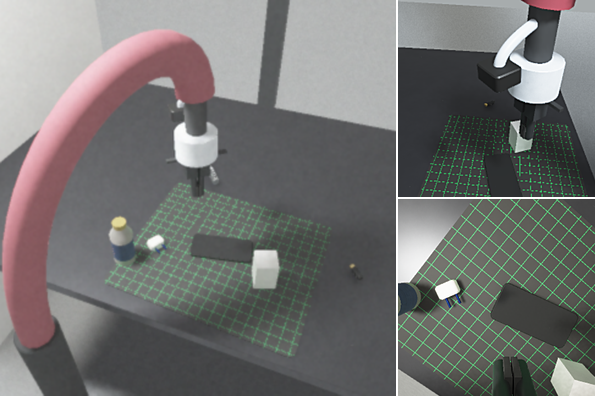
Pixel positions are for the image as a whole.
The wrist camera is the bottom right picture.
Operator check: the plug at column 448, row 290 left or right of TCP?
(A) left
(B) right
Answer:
(A)
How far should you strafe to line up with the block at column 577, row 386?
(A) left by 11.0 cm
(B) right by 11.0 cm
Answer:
(B)
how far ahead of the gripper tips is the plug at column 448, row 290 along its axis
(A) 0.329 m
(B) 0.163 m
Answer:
(B)
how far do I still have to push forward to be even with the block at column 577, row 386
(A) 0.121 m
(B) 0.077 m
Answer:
(A)
